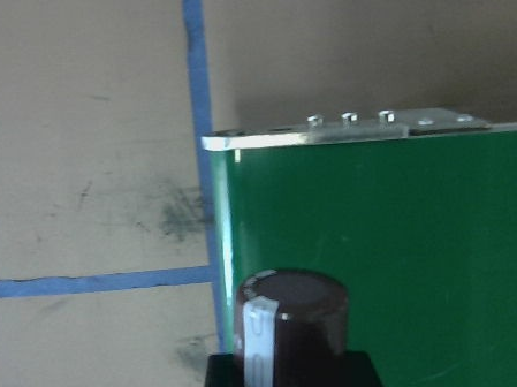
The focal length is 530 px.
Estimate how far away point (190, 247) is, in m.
0.30
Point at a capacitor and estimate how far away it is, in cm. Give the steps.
Position in the image: (289, 311)
Opposite edges: (238, 369), (343, 370)
Apparent size = √((343 - 238)² + (370 - 369)²) = 105 px
Real size ≈ 2.8 cm
Distance from the camera = focal length × real size / apparent size = 530 × 2.8 / 105 = 14.1 cm
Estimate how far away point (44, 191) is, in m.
0.29
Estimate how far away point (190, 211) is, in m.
0.29
